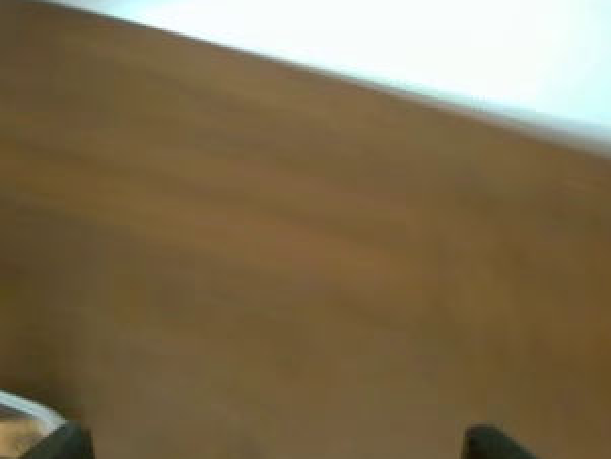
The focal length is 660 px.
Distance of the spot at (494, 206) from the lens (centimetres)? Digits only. 44.8
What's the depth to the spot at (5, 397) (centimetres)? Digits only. 39.3
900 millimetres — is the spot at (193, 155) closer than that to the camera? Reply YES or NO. YES
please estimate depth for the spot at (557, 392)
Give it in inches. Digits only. 16.4
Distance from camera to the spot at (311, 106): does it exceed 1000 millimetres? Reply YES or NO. NO
